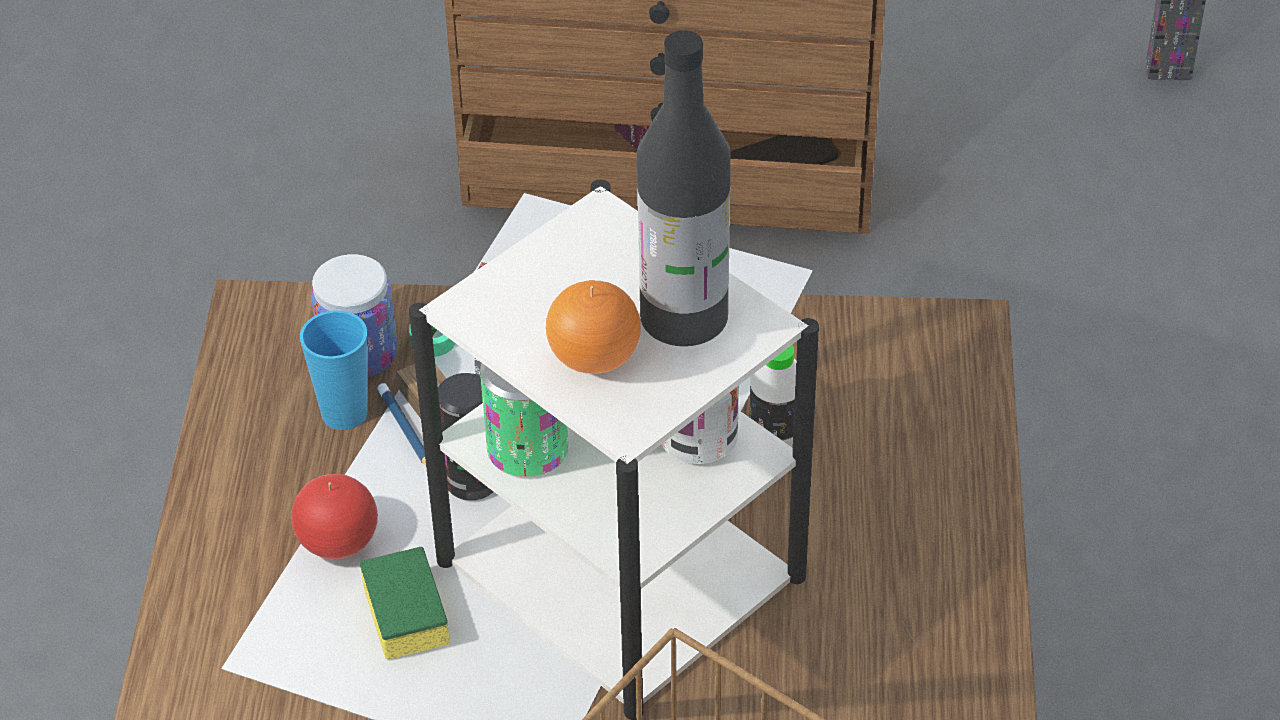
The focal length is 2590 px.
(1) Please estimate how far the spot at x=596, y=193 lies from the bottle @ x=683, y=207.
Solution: 0.26 m.
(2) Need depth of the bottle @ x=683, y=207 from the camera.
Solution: 2.09 m.
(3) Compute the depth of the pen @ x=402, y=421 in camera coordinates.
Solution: 2.60 m.
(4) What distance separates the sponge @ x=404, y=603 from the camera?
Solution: 2.41 m.
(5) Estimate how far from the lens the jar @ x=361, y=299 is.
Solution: 2.58 m.
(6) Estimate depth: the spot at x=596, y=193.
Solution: 2.34 m.
